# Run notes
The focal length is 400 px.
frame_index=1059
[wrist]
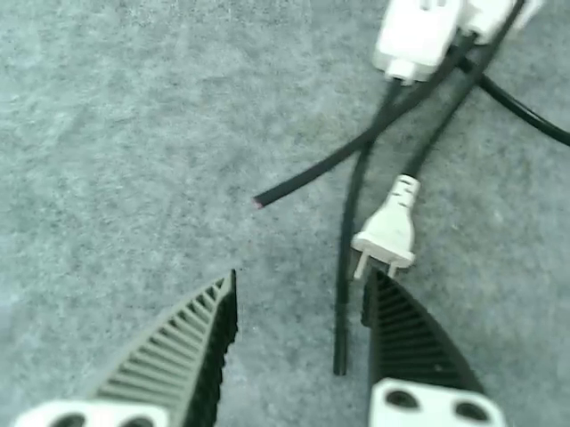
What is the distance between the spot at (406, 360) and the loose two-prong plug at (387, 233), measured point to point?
64 mm
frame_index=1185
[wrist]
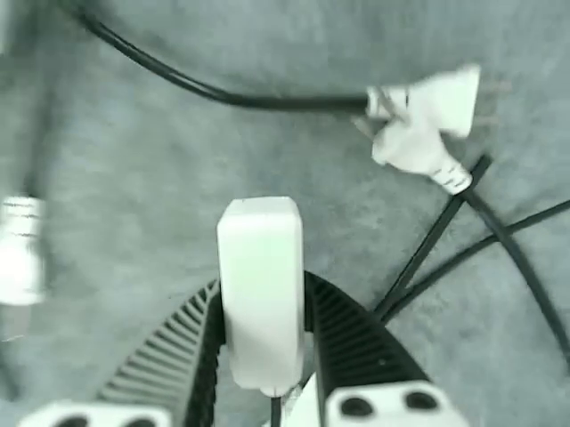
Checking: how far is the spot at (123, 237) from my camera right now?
159 mm
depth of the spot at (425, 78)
138 mm
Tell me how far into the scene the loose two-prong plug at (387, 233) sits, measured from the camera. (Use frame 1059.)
143 mm
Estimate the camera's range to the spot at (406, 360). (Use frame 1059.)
84 mm
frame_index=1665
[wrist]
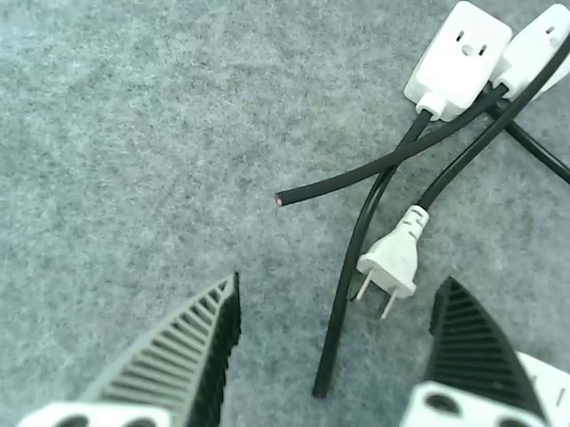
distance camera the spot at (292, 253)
149 mm
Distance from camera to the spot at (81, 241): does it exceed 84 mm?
Yes
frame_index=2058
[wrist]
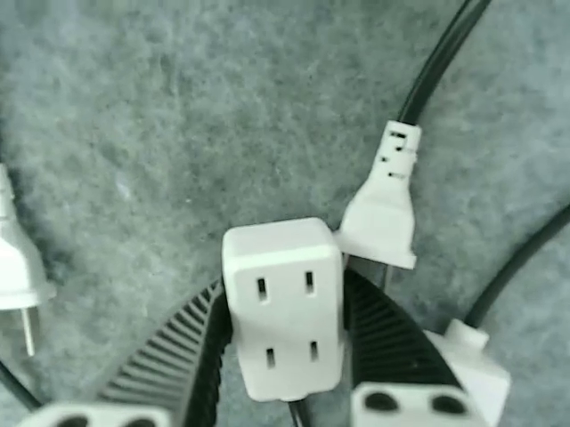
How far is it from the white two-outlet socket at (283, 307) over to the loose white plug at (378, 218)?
37 mm
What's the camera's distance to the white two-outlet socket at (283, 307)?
103 mm
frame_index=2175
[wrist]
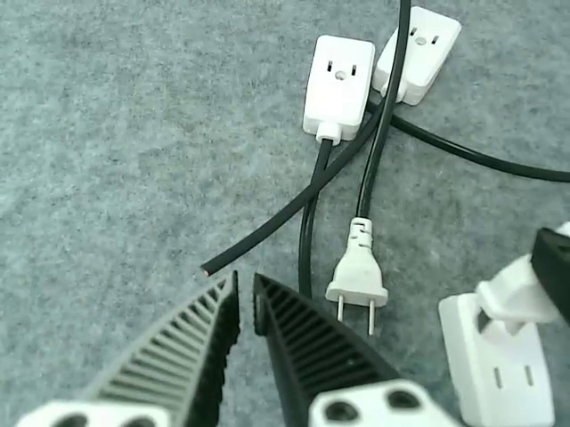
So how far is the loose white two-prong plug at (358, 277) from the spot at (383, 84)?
84 mm
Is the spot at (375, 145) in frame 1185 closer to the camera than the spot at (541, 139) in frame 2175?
Yes
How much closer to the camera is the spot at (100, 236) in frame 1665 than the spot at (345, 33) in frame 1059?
24 mm
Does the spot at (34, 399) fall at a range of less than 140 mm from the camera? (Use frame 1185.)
No
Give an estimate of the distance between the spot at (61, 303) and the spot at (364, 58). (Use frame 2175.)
154 mm
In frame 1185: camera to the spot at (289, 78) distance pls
137 mm
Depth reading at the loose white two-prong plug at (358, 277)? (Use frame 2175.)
146 mm
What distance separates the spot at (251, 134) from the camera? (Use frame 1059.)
155 mm
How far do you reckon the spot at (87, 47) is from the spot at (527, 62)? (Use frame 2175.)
201 mm
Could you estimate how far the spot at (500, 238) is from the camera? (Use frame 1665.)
161 mm
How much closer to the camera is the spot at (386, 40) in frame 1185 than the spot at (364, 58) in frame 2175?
37 mm
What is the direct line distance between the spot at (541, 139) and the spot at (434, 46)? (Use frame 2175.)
62 mm
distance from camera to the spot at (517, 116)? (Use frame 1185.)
144 mm
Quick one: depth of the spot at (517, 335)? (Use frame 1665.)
159 mm
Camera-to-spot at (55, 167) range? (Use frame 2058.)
128 mm
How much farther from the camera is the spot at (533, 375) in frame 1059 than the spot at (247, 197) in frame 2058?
21 mm
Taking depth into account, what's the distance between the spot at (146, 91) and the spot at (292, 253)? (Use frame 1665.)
81 mm
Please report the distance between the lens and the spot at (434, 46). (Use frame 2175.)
172 mm
